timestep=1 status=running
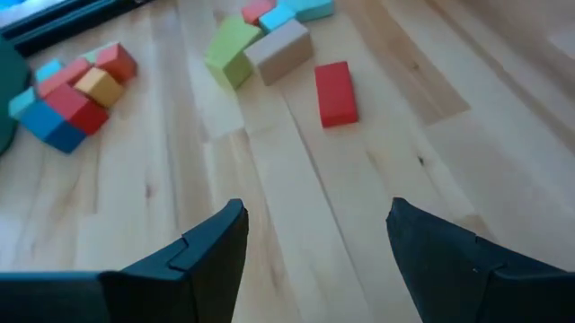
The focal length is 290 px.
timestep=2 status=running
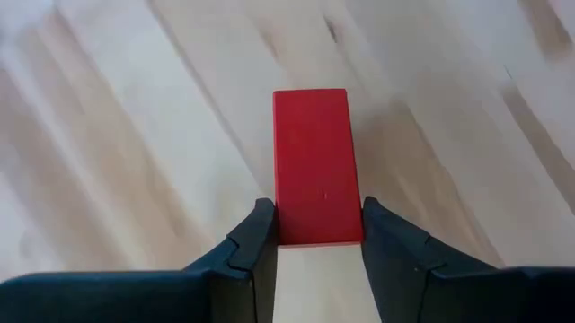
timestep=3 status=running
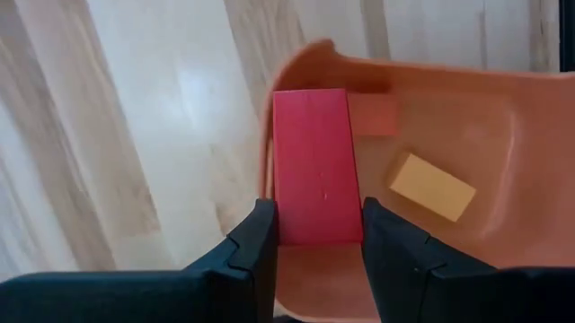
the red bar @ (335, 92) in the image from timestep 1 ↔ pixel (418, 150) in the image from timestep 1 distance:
8.2 centimetres
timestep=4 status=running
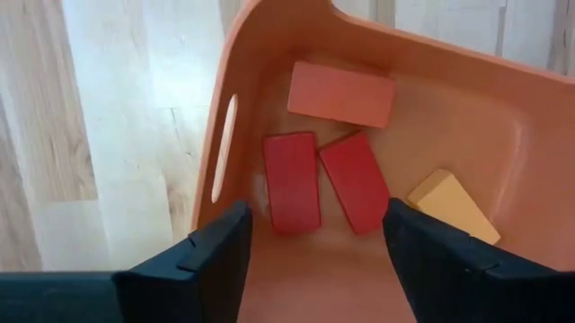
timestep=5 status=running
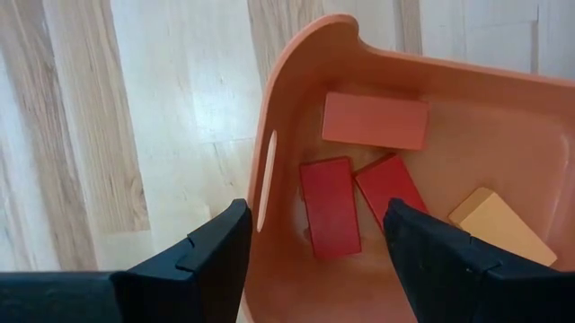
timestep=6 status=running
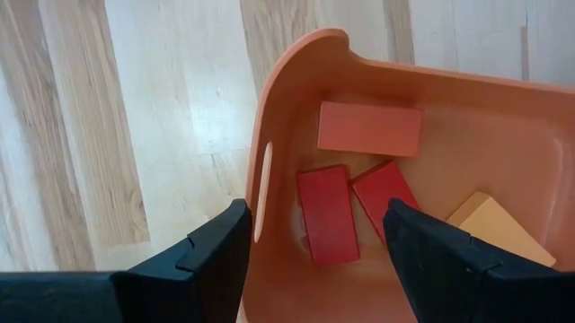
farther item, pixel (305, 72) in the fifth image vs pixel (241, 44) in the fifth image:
Pixel (241, 44) in the fifth image
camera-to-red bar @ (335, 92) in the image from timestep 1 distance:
24.9 centimetres
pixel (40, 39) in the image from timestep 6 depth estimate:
18.4 centimetres
